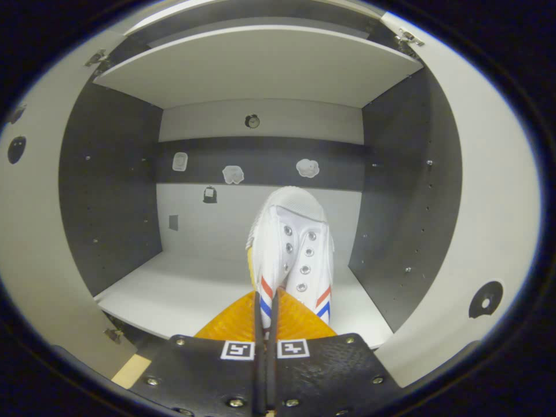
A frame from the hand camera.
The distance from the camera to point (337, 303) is 27.8 centimetres.
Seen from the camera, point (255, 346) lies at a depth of 6.3 centimetres.
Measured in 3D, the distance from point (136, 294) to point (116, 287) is 5.5 centimetres.
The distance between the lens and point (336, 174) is 37.8 centimetres.
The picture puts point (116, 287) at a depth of 22.1 centimetres.
